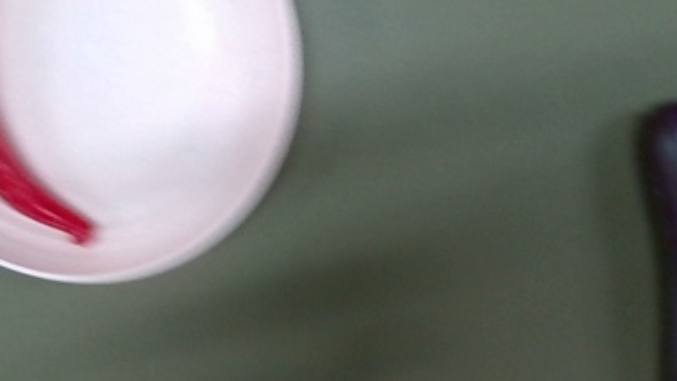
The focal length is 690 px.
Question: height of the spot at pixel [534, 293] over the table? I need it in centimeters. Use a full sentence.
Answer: Measured up from the table, the spot at pixel [534, 293] is at 0.0cm.

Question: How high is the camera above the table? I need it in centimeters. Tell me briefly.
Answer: The lens's height over the table is 33.7cm.

